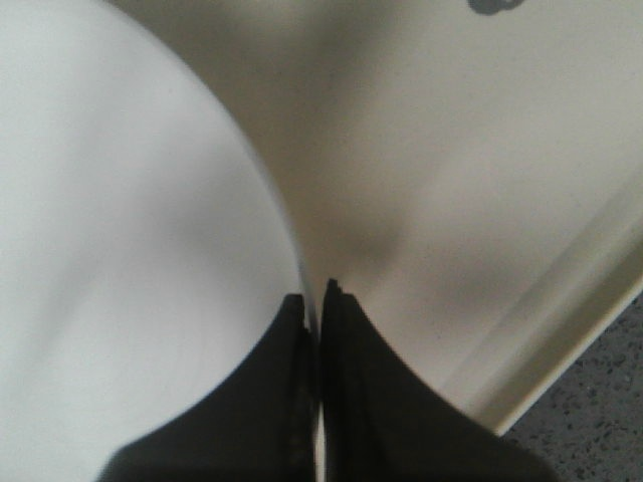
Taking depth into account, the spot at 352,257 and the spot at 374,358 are 0.073 m apart.
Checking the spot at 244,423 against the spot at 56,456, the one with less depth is the spot at 244,423.
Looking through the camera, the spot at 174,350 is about 0.162 m away.
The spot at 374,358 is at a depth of 0.088 m.
